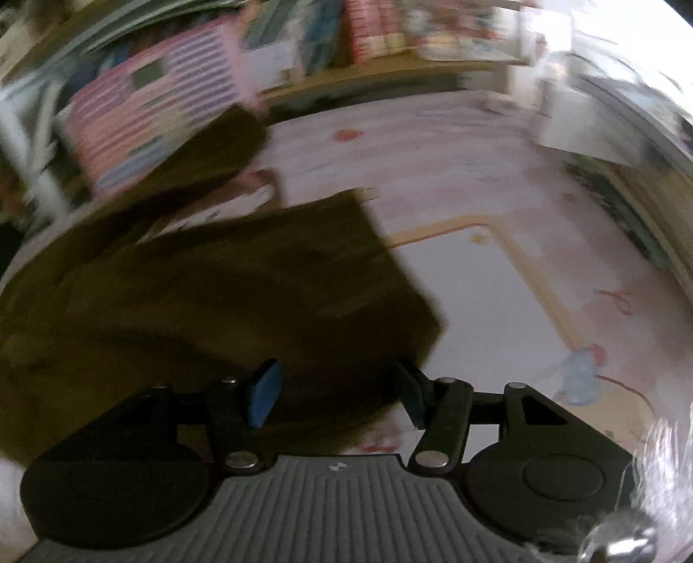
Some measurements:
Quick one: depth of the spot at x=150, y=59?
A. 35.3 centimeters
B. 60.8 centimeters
A.
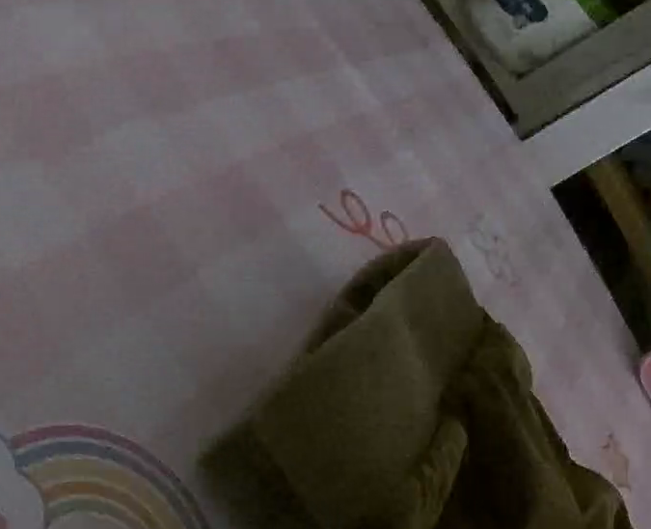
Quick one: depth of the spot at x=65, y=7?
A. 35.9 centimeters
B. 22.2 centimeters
B.
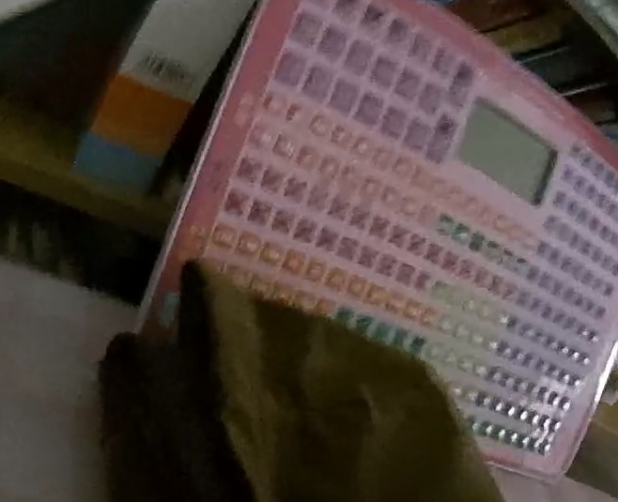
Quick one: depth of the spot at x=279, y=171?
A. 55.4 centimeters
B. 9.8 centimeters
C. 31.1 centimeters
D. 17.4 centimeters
C.
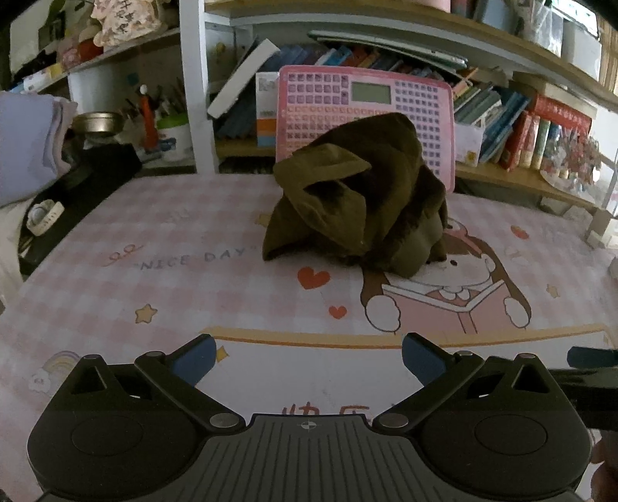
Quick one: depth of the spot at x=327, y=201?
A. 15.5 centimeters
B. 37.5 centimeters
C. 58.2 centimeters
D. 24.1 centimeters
D.
